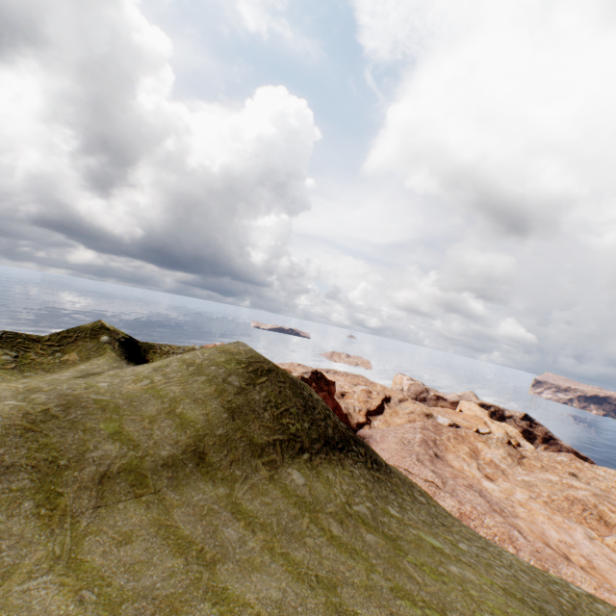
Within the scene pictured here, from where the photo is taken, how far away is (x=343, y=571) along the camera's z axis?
38.7ft

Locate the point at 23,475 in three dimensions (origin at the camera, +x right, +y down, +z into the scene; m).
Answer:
(-10.09, 5.96, 10.92)

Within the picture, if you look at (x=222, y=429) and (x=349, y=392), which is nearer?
(x=222, y=429)

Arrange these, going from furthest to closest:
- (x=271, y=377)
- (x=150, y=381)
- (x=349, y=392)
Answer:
(x=349, y=392), (x=271, y=377), (x=150, y=381)

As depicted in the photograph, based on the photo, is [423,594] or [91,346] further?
[91,346]

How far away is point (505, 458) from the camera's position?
1828 inches

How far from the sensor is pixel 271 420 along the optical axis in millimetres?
19797

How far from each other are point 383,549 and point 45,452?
1498cm

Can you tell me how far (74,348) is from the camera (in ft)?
107

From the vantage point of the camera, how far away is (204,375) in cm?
2130

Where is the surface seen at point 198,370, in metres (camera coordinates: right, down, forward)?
(-7.79, 4.43, 21.97)

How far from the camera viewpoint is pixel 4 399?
14117 mm

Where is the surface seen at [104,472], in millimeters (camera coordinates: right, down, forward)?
(-8257, 6656, 12492)

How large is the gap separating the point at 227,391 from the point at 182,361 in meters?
5.39

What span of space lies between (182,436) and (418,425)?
42.5 meters

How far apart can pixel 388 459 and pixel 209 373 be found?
28.1m

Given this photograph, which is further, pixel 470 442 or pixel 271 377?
pixel 470 442

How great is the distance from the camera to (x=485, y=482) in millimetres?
34156

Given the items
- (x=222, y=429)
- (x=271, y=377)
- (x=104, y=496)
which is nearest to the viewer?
(x=104, y=496)

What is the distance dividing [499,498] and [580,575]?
9646 millimetres

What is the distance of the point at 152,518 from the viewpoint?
11469 millimetres

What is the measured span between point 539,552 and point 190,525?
1026 inches

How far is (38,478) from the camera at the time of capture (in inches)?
436
